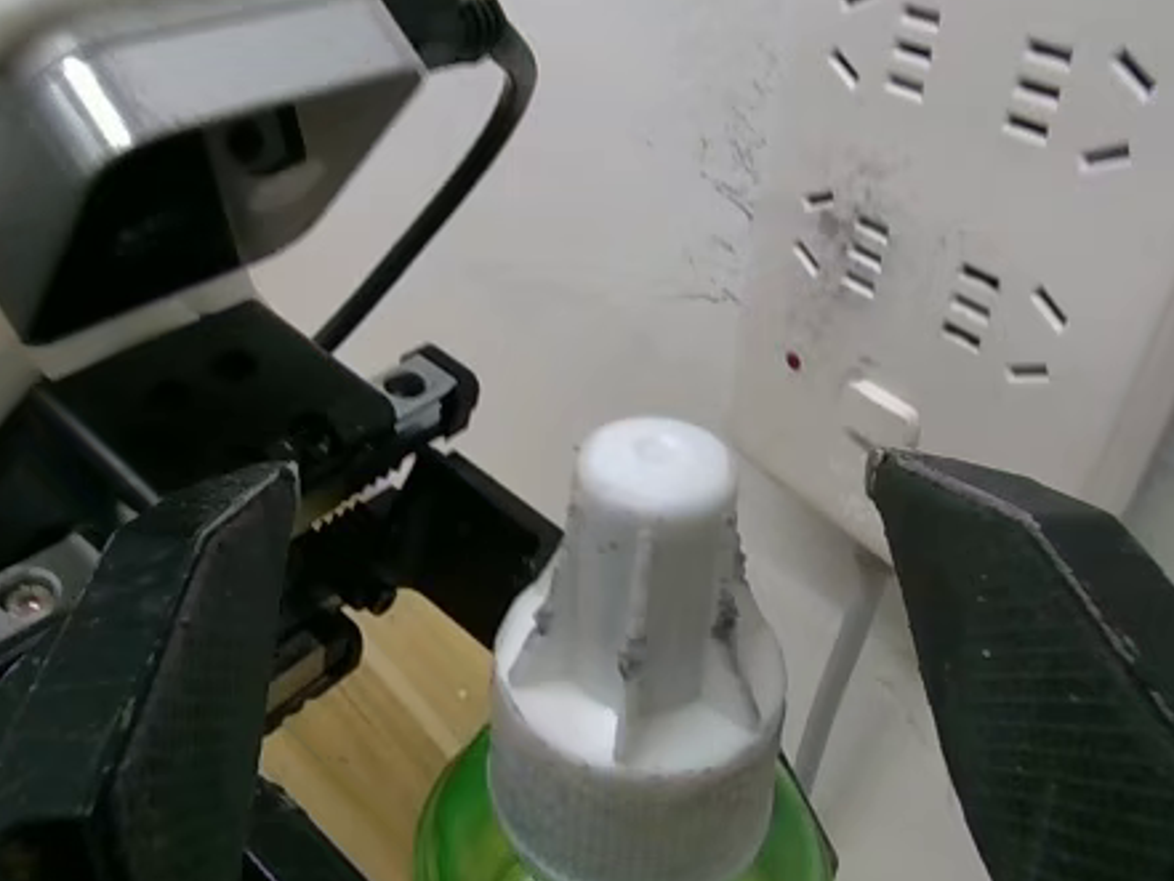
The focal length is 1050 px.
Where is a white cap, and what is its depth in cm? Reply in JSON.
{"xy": [637, 661], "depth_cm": 8.9}
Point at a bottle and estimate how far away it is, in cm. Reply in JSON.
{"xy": [624, 861], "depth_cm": 9.5}
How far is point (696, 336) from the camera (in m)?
0.304
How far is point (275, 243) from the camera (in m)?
0.141
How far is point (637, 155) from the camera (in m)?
0.301
